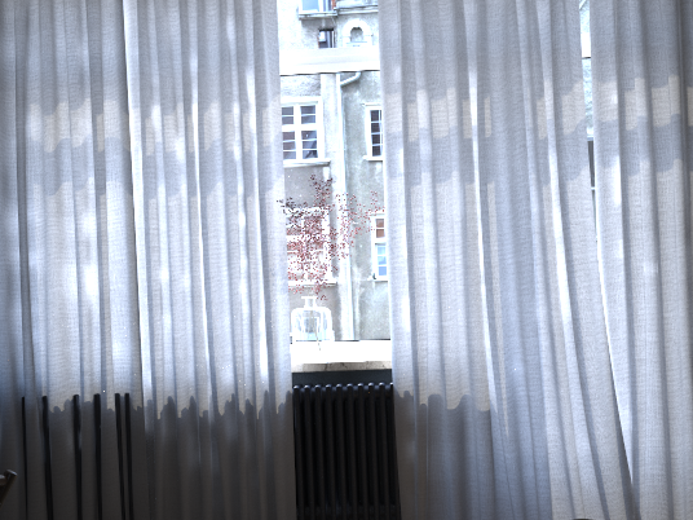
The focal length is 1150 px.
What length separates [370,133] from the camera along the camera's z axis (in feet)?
17.3

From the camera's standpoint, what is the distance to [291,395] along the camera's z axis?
4.93 m

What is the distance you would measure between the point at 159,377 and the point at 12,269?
2.70 feet

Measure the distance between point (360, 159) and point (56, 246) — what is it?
1.42 metres

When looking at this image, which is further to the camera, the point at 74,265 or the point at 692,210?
the point at 74,265

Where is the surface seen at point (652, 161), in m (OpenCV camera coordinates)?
(1.27, -0.41, 4.77)

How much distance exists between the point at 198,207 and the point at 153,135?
37 cm

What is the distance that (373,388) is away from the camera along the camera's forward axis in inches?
193

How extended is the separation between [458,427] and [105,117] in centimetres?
203

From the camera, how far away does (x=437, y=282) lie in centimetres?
484

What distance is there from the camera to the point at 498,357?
4781 mm

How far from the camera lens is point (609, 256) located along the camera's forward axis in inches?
189

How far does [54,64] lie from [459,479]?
2.50 metres

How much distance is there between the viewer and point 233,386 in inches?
194

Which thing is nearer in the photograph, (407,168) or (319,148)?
(407,168)

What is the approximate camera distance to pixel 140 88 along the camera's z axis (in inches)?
194

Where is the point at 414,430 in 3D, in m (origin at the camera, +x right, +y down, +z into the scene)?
(0.29, 0.72, 4.86)

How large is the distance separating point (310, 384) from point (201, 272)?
0.69 metres

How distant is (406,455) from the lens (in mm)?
4864

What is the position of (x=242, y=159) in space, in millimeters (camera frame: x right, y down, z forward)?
(-443, -426, 4892)
